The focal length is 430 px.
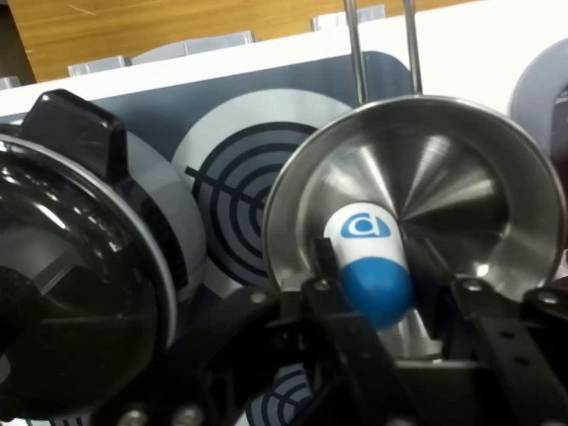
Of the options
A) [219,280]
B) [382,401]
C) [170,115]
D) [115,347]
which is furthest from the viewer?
[219,280]

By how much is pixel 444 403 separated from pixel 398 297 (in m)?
0.065

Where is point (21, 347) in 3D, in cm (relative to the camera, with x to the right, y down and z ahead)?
(-9.4, 4.8, 15.9)

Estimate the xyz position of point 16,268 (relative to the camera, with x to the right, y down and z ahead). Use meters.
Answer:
(-0.092, 0.019, 0.152)

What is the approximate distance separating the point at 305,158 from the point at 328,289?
0.067m

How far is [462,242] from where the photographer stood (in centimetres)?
19.7

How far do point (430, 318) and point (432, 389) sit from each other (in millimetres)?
59

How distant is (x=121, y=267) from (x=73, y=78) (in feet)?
0.320

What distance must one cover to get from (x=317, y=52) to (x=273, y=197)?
0.201ft

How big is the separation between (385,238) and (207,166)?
88 millimetres

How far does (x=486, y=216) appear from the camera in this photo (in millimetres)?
190

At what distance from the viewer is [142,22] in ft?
2.257

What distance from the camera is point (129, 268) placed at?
0.155 m

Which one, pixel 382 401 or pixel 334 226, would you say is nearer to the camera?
pixel 382 401

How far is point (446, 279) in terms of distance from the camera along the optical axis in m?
0.134

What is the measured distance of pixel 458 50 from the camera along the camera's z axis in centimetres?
17.0

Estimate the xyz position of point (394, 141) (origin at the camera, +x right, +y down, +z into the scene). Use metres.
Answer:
(0.046, -0.030, 0.178)

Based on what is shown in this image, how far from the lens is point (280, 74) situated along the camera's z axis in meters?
0.181

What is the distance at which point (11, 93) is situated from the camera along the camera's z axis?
0.204 m

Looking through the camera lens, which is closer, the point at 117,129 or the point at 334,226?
the point at 117,129

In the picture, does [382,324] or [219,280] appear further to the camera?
[219,280]

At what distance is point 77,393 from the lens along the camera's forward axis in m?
0.174

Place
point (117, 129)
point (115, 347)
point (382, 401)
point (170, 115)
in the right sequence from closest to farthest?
point (382, 401)
point (117, 129)
point (115, 347)
point (170, 115)
